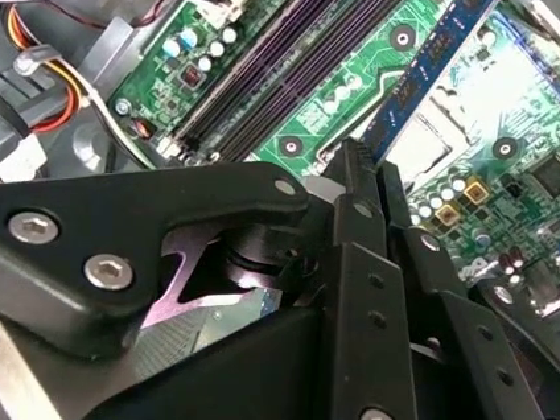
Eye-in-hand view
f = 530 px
> quick q: the ram @ <449, 45> farther from cam than the point at <312, 311>? Answer yes or no.
yes
> At what distance from the camera does the point at <373, 41> appear?
23.4 cm
> Given the point at <542, 141> and the point at <78, 227>, return the one farther from the camera.
the point at <542, 141>
> How far does the camera sit from the point at <305, 108>?
25.5 cm
> Checking: how far is the point at <493, 37> from my camera right now?
22.4 cm
> Looking at this photo, what's the depth of the point at <35, 204>?
8.1 cm
